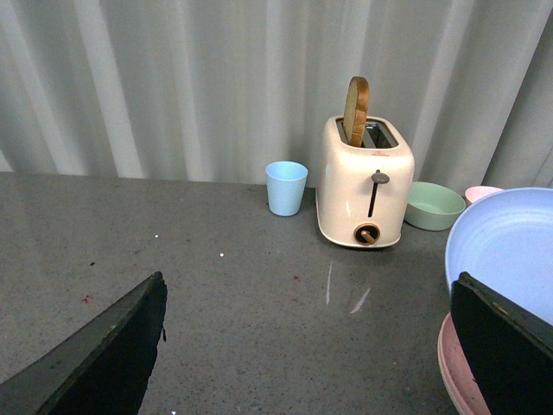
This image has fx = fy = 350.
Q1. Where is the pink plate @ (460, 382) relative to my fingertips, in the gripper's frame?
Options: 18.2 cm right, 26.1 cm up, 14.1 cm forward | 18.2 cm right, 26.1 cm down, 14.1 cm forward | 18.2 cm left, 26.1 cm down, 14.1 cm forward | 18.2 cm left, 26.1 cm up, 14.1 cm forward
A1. 18.2 cm right, 26.1 cm down, 14.1 cm forward

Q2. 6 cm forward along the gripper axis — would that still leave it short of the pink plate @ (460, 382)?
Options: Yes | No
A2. Yes

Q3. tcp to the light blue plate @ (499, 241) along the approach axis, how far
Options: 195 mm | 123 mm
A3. 195 mm

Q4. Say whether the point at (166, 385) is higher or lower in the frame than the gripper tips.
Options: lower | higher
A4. lower

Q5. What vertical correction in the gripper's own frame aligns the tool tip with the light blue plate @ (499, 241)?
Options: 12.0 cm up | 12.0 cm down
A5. 12.0 cm down

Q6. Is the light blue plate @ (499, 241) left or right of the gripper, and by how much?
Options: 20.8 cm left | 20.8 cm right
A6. 20.8 cm right

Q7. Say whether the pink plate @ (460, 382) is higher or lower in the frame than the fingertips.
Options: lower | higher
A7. lower

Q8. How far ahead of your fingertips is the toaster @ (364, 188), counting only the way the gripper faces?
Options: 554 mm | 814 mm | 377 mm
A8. 377 mm

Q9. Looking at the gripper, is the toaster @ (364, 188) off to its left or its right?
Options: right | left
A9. right

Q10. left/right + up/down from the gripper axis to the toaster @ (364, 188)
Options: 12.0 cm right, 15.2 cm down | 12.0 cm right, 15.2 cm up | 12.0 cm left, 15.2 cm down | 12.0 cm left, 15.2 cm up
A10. 12.0 cm right, 15.2 cm down

